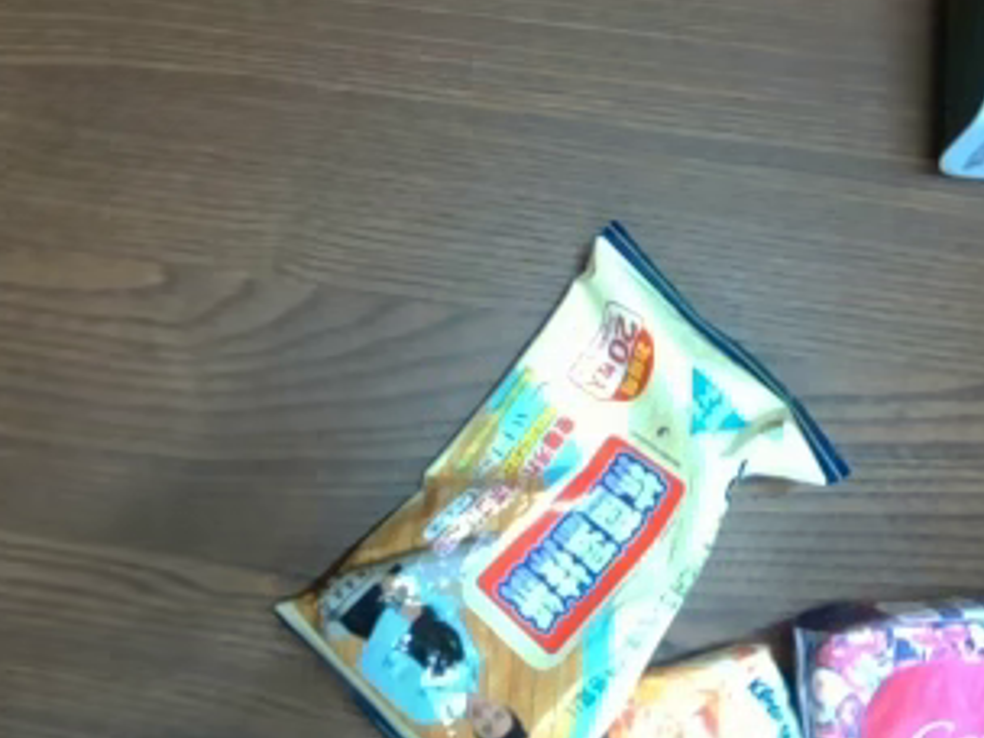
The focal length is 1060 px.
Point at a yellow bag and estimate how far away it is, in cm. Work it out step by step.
Location: (490, 616)
Edges: (457, 441), (667, 624)
Size in pixels = sqrt((667 - 457)**2 + (624 - 441)**2) = 279 px
True size ~ 11.3 cm
Depth = focal length * true size / size in pixels = 1060 * 11.3 / 279 = 42.9 cm
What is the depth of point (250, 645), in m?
0.442
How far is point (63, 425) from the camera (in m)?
0.450
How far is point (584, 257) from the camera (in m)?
0.461
